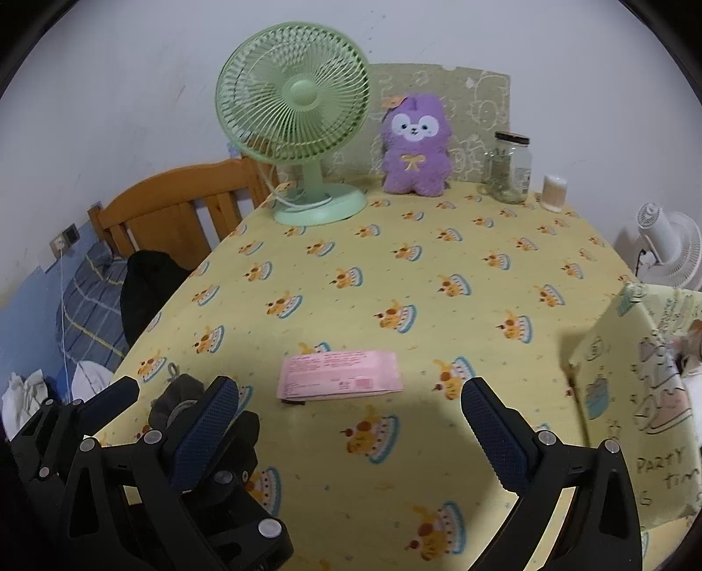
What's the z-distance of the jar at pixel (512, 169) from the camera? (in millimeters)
The jar at pixel (512, 169) sits about 395mm away.
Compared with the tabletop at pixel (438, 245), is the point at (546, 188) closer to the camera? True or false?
False.
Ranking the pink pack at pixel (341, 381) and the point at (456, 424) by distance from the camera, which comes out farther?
The pink pack at pixel (341, 381) is deeper.
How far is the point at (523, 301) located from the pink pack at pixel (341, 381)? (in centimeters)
20.5cm or so.
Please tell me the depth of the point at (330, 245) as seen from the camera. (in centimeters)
Roughly 36.4cm.
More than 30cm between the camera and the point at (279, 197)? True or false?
True.
